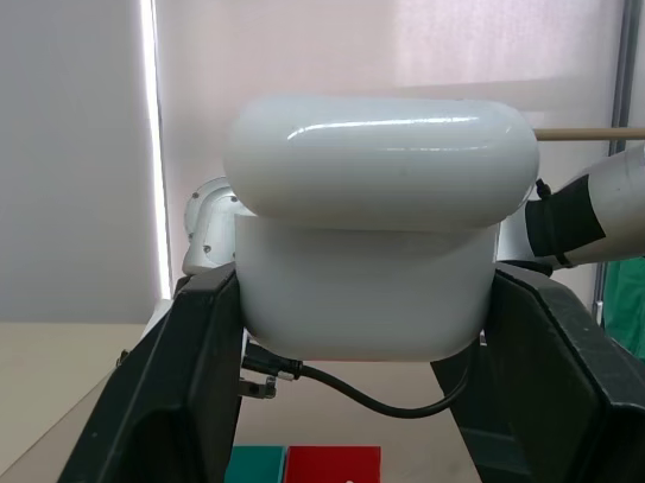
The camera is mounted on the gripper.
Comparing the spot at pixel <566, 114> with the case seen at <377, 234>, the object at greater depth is the spot at pixel <566, 114>.
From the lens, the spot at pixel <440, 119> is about 3 in away.
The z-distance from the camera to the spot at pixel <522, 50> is 35 in.
